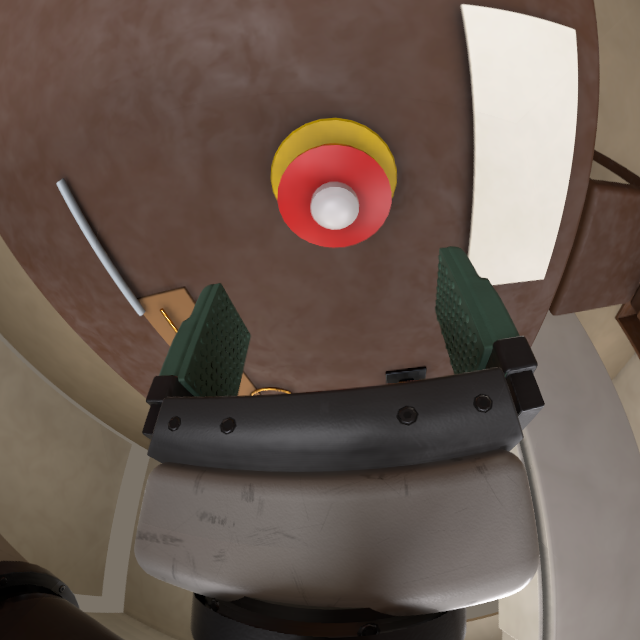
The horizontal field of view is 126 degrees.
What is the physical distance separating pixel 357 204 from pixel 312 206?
31 mm

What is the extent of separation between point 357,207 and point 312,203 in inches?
1.23

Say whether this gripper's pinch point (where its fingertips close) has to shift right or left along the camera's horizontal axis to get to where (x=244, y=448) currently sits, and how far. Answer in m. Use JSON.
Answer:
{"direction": "left", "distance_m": 0.024}

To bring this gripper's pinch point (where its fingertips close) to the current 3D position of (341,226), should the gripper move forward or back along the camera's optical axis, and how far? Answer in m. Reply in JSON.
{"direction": "forward", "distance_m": 0.065}

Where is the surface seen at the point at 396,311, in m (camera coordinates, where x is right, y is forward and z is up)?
(0.099, 0.369, 0.011)

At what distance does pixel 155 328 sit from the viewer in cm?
40.1

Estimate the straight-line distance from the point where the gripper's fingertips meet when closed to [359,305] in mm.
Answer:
236

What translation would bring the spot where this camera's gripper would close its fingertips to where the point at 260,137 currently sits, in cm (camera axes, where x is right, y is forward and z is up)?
(-5.8, 8.6, 14.9)

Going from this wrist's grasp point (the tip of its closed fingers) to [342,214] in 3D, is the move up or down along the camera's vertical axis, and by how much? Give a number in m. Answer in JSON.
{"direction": "up", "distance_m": 0.060}

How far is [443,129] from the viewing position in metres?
0.201

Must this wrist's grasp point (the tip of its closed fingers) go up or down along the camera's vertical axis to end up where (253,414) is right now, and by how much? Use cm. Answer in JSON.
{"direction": "down", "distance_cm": 3.4}

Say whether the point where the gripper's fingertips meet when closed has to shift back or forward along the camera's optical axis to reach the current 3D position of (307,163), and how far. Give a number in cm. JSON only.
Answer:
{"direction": "forward", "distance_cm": 5.1}

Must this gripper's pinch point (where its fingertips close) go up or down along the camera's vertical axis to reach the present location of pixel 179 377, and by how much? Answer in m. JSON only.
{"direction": "down", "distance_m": 0.031}

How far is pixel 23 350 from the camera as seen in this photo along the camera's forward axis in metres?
1.960

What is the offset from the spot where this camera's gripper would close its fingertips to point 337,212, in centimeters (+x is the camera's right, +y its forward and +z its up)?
(0.6, 5.4, 6.1)

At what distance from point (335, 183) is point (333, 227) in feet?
0.103

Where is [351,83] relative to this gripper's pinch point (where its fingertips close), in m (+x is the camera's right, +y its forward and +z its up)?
(0.020, 0.049, 0.180)

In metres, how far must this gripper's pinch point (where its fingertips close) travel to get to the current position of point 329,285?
0.212

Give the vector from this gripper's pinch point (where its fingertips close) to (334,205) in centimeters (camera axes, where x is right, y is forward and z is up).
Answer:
(0.4, 5.0, 6.4)

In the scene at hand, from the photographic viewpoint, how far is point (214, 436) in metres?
0.066
